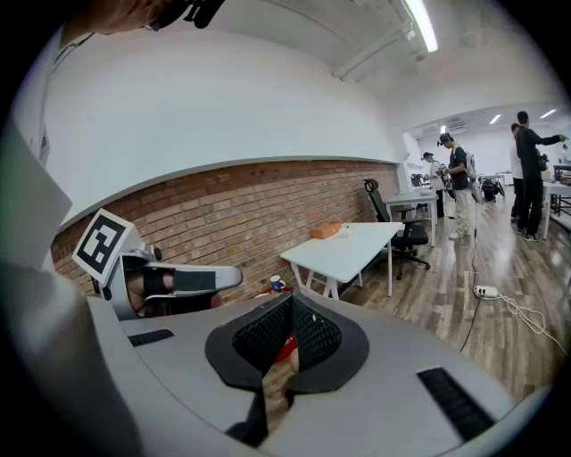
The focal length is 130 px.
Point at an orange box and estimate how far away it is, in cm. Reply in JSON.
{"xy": [322, 232], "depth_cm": 105.3}
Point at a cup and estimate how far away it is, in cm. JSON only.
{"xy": [278, 285], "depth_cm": 89.1}
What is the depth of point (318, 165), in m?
1.236
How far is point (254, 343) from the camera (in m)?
0.062
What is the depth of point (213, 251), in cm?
78.2
